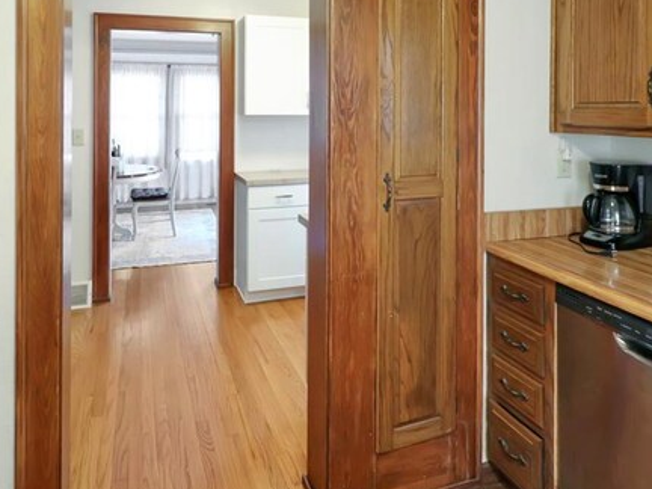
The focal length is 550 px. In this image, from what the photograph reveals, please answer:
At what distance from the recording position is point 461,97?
195 centimetres

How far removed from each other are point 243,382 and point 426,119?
1.74 m

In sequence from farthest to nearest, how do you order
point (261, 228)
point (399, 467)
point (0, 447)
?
point (261, 228) > point (399, 467) > point (0, 447)

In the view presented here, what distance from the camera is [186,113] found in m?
8.27

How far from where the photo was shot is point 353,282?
1.83 metres

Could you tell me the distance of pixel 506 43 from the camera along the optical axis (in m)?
2.04

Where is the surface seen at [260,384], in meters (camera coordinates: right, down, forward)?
(-0.35, 0.74, 2.92)

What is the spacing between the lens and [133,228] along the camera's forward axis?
648cm

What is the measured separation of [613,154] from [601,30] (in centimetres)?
57

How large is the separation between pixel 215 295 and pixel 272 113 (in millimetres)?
1531

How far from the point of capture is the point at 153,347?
3.35 metres

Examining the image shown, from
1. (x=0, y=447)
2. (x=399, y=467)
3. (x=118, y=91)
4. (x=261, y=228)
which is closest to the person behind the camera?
(x=0, y=447)

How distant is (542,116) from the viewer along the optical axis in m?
2.15

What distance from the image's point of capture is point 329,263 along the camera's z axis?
5.91 ft

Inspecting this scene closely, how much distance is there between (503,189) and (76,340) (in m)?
2.74

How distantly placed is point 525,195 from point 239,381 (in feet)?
5.65

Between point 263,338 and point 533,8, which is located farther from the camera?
point 263,338

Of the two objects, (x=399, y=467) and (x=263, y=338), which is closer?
(x=399, y=467)

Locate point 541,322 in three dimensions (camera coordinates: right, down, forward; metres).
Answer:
(0.69, 0.25, 1.83)

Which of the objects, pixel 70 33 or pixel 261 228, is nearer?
pixel 70 33

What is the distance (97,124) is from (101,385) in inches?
84.0

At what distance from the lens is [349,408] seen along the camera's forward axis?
186 centimetres

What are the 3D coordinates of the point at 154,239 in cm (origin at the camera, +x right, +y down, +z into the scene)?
(-202, -6, 640)
